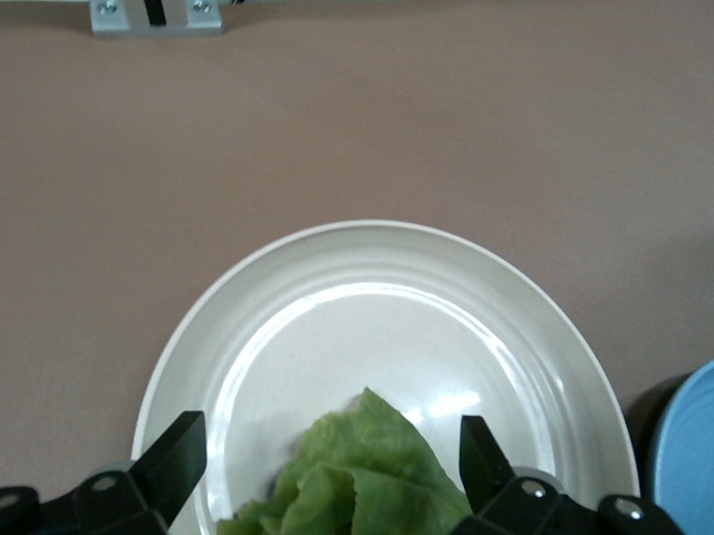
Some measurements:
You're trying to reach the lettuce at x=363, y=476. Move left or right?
Right, I think.
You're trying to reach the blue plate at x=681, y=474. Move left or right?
Right, I think.
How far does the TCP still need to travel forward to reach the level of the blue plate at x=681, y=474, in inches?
1.3 inches forward.
